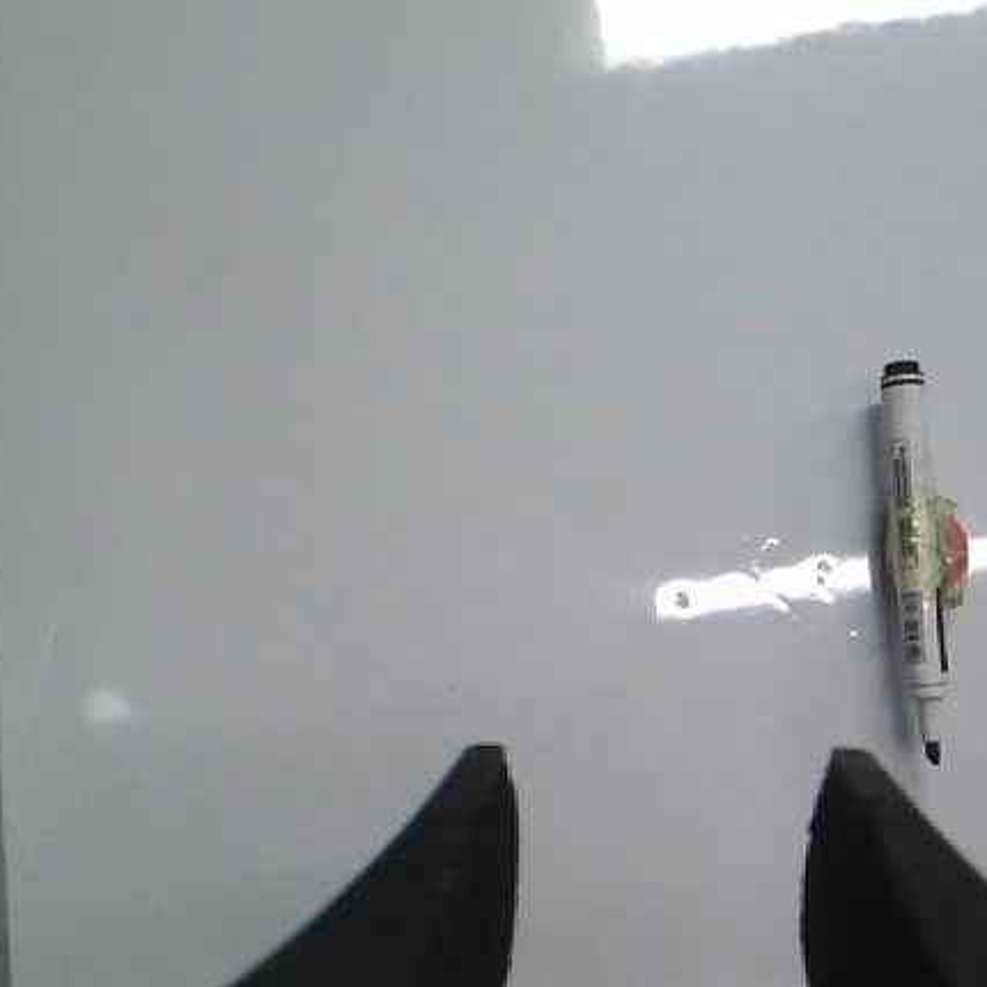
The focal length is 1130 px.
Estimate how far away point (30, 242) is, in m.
0.397
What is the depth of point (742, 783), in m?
0.396
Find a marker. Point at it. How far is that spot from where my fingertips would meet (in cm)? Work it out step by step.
Where the fingertips would meet: at (660, 826), depth ≈ 11.6 cm
Marker: at (916, 568), depth ≈ 38.6 cm
Ahead = object depth - fingertip depth = 38.6 - 11.6 = 27.0 cm
Right of the fingertips ≈ 8.7 cm
Down from the fingertips ≈ -1.2 cm
Distance = sqrt(ahead^2 + right^2 + down^2) = sqrt(27.0^2 + 8.7^2 + (-1.2)^2) = 28.4 cm
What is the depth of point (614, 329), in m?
0.408
